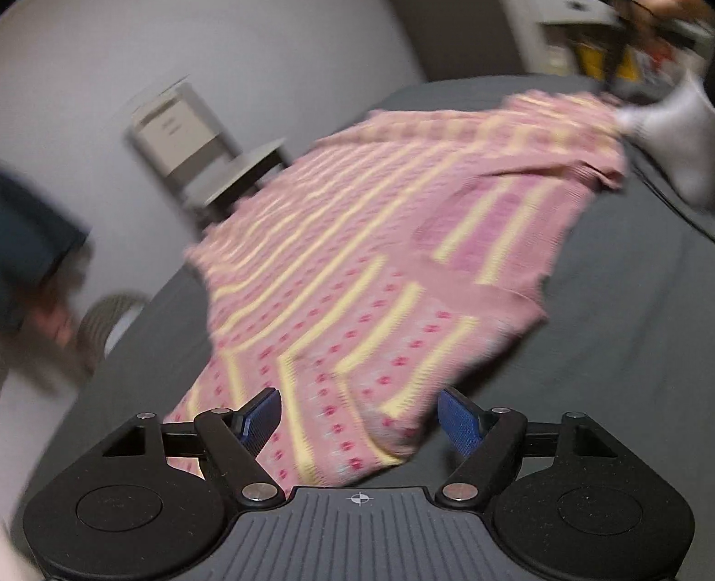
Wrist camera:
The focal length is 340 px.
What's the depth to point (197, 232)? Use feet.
It's about 5.2 ft away.
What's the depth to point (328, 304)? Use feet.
It's about 1.1 ft away.
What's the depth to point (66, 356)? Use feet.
It's about 3.8 ft away.
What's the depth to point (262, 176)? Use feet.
It's about 4.1 ft away.
